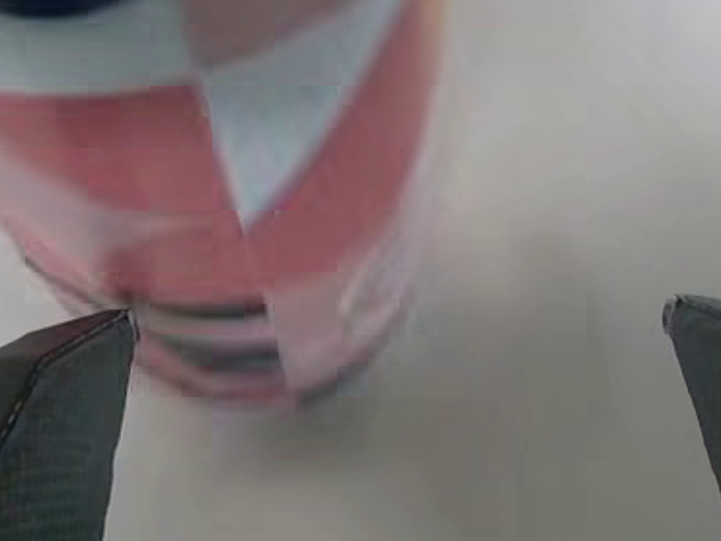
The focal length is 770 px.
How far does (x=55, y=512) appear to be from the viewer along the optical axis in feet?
0.232

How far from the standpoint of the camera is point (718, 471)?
0.091 m

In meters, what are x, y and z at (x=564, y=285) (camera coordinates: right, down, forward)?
(0.041, 0.003, 0.154)

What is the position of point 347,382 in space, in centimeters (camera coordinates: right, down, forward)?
(-0.2, 2.1, 14.3)

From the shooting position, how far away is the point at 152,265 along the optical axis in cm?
9.2

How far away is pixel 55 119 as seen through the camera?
0.069 metres

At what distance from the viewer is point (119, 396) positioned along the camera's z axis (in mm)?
89

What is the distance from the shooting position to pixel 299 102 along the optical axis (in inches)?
2.93

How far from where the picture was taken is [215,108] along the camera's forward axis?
7.0 cm

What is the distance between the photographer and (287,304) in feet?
0.339

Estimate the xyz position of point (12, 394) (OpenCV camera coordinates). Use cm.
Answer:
(-3.1, 1.1, 6.7)

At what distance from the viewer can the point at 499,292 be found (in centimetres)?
15.4

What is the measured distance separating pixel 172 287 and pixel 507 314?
3.02 inches
